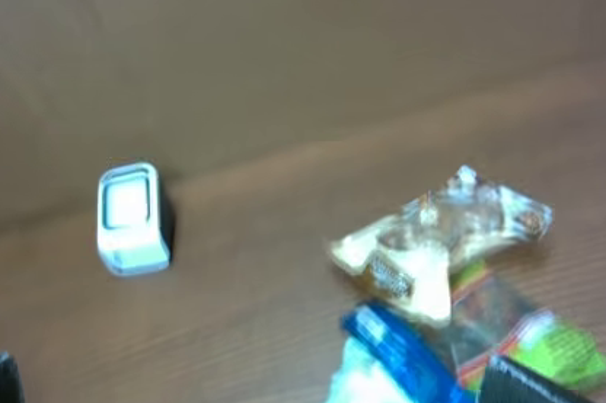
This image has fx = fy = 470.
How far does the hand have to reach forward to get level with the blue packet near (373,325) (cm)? About 31.4 cm along the axis.
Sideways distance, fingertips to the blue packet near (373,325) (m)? About 0.125 m to the right, I think.
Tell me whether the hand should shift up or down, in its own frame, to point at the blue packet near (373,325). Go down.
